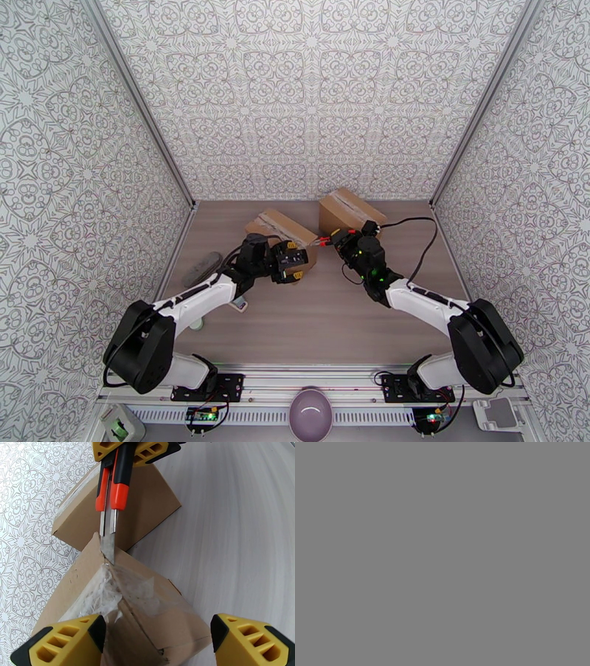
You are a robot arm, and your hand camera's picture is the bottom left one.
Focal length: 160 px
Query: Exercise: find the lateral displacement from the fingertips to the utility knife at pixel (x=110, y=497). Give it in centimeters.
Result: Probably 3.7 cm left.
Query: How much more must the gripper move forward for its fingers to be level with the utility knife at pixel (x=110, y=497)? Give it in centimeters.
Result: 5.9 cm or so.
